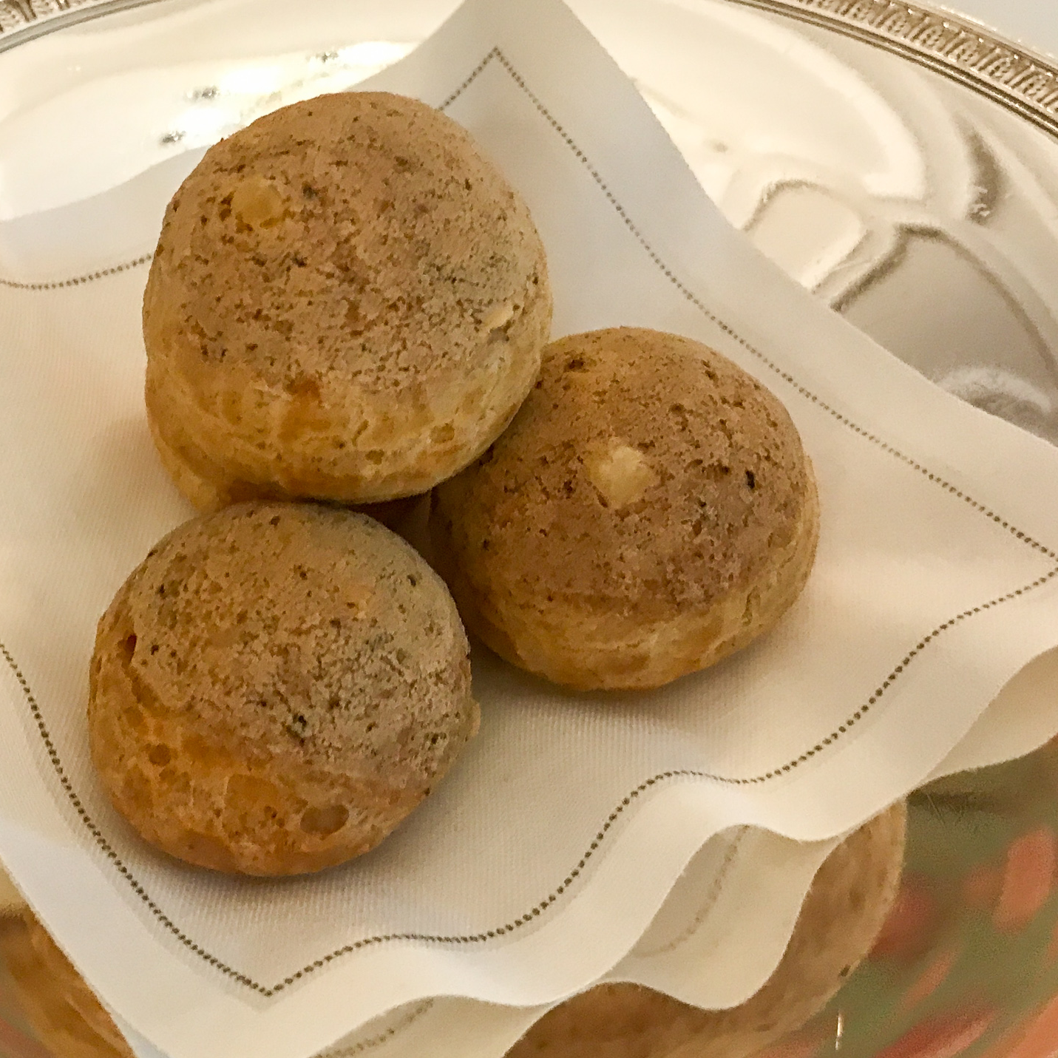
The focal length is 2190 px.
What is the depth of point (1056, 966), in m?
0.224
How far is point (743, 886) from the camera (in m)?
0.224
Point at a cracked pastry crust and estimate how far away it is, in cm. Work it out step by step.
Position in the image: (341, 306)
Edge pixels: (180, 487), (477, 146)
Span in the image = sqrt((477 - 180)^2 + (487 - 146)^2) = 452 px
Real span ≈ 4.6 cm
Depth = focal length * real span / span in the image = 2190 * 4.6 / 452 = 22.3 cm
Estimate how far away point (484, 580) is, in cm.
23.3
